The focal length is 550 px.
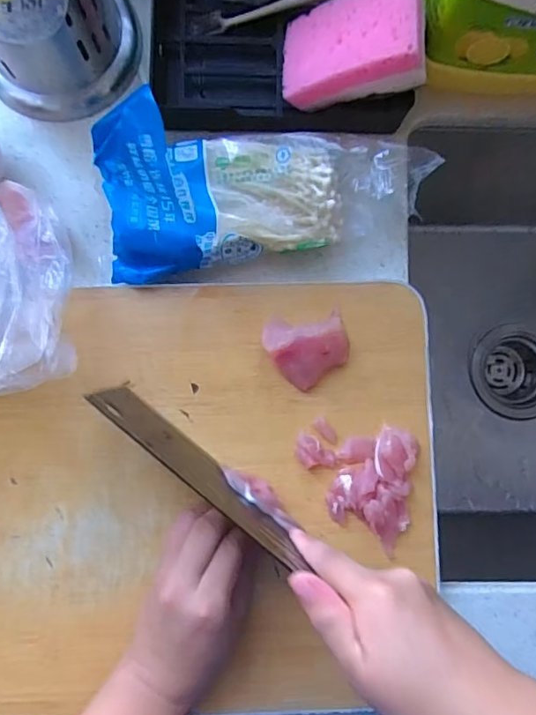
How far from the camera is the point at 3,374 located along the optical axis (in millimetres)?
289

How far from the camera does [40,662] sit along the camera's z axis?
0.37 m

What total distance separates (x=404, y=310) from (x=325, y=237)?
0.08 meters

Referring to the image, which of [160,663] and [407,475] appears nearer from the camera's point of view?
[160,663]

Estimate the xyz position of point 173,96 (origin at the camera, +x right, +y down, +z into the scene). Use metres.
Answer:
(-0.070, -0.194, 0.412)

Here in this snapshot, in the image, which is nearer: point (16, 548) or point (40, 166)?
point (16, 548)

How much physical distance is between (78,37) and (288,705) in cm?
46.1

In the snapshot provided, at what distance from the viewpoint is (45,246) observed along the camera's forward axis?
36.0cm

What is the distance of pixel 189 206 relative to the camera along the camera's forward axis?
36.5cm

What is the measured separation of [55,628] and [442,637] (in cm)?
25.8

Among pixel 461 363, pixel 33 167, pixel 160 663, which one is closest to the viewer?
pixel 160 663

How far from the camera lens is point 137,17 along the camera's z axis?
0.42m

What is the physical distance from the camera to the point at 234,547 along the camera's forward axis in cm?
34.1

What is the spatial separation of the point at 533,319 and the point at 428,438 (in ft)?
1.06

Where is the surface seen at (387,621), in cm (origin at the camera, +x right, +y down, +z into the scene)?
(5.9, 13.1, 27.4)

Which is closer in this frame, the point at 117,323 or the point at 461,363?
the point at 117,323

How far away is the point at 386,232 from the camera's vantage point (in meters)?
0.41

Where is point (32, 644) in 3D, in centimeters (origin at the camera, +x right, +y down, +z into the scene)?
(-16.0, 19.5, 37.4)

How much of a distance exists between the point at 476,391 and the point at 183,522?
0.41 meters

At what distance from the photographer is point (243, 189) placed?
0.38 m

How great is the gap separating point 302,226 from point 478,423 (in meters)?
0.36

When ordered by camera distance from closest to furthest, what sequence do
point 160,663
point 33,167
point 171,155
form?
1. point 160,663
2. point 171,155
3. point 33,167

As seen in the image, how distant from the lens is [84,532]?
379mm
